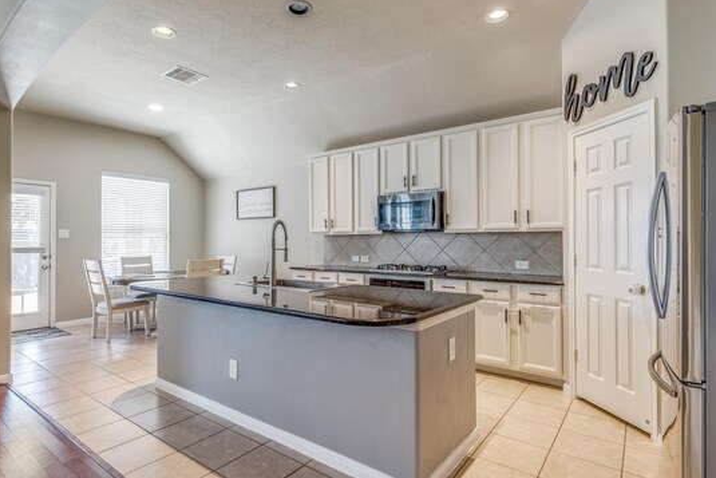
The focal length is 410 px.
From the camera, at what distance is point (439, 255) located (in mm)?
4713

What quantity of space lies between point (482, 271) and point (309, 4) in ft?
9.80

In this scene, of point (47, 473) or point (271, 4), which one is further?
point (271, 4)

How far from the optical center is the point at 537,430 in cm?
279

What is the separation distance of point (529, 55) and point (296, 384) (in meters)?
3.22

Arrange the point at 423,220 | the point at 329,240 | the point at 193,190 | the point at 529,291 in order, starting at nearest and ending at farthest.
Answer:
1. the point at 529,291
2. the point at 423,220
3. the point at 329,240
4. the point at 193,190

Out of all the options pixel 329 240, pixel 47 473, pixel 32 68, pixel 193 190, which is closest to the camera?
pixel 47 473

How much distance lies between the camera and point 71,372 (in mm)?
3750

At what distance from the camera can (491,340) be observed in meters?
3.78

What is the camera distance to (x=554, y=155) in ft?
12.0

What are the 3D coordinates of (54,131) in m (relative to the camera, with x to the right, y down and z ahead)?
(-4.26, -1.50, 5.50)

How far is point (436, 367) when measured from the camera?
84.3 inches

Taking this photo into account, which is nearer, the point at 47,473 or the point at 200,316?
the point at 47,473

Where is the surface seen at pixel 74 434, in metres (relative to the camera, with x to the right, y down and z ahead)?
(-1.82, 1.25, 2.58)

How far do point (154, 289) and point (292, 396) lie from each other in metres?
1.28

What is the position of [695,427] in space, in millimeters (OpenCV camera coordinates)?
(1225, 685, 1582)

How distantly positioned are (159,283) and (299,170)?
317 cm

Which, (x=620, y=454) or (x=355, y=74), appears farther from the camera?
(x=355, y=74)

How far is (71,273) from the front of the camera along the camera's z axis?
5.66 meters

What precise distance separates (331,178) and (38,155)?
13.2 feet

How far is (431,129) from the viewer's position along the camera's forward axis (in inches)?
186

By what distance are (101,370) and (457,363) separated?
3389 millimetres

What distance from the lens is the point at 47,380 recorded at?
11.6 ft
